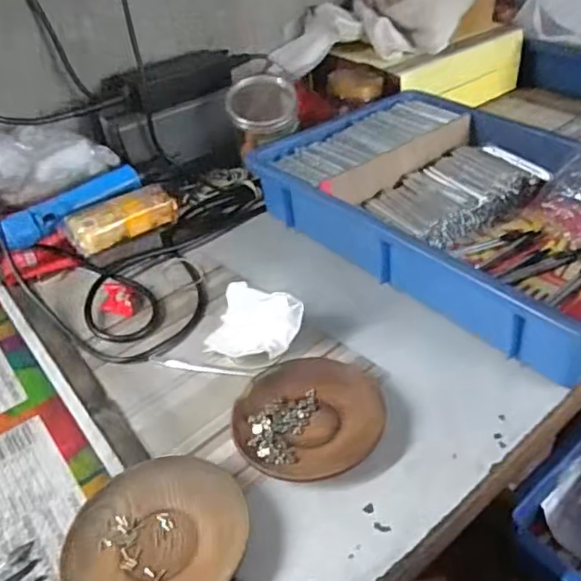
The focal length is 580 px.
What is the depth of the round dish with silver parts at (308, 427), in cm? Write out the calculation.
Opposite edges: (230, 418), (387, 418)
Actual size ≈ 12.4 cm
Size in the image = 387 - 230 = 157 px
Distance from the camera = focal length * actual size / size in the image = 580 * 12.4 / 157 = 45.8 cm
